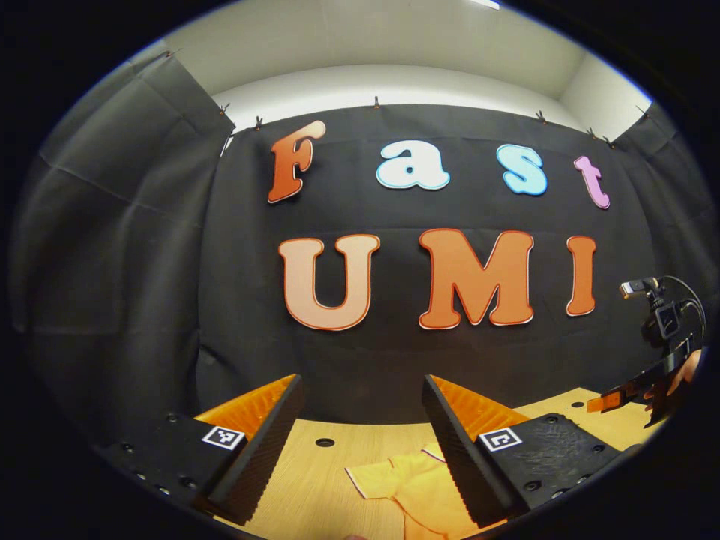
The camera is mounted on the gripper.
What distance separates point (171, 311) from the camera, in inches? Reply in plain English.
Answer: Point (171, 311) lies at roughly 21.3 inches from the camera.
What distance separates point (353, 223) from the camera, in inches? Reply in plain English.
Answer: Point (353, 223) lies at roughly 29.5 inches from the camera.
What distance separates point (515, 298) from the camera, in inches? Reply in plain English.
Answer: Point (515, 298) lies at roughly 25.2 inches from the camera.
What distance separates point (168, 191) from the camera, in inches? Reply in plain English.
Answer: Point (168, 191) lies at roughly 22.6 inches from the camera.
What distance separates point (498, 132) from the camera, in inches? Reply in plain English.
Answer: Point (498, 132) lies at roughly 28.1 inches from the camera.
